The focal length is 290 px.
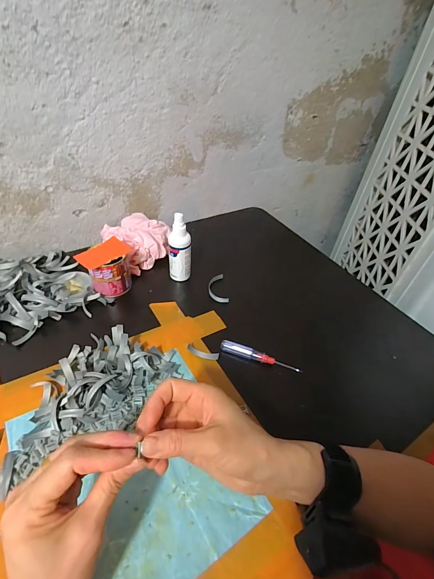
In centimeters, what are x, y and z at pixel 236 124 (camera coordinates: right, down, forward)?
(4.2, -34.8, 61.6)

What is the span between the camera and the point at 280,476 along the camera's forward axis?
254 mm

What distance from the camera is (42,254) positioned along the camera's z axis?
0.565 meters

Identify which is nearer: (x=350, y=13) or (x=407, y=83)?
(x=350, y=13)

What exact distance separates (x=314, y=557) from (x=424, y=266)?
572 mm

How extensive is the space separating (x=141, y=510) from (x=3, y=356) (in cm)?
28.6

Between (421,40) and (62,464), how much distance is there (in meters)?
0.962

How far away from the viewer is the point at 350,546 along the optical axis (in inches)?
9.47

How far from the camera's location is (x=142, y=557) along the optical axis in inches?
10.64

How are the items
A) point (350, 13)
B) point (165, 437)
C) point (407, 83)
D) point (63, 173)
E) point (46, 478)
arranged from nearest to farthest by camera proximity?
point (46, 478) → point (165, 437) → point (63, 173) → point (350, 13) → point (407, 83)

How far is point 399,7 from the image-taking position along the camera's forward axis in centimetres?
63.2

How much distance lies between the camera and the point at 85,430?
1.118 ft

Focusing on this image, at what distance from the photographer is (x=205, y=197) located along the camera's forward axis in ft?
2.258

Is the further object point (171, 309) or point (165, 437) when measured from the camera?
point (171, 309)

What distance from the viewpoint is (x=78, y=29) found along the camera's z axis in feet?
1.320

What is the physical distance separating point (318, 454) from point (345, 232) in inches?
32.17

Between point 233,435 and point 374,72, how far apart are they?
873 mm

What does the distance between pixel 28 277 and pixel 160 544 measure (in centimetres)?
43.0

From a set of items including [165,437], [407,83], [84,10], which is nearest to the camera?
[165,437]

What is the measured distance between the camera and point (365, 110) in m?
0.778

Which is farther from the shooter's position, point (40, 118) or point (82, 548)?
point (40, 118)

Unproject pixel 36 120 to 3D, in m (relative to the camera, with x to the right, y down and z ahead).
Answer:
(-0.273, -0.254, 0.440)

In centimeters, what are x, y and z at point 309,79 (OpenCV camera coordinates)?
(20.4, -46.2, 64.1)
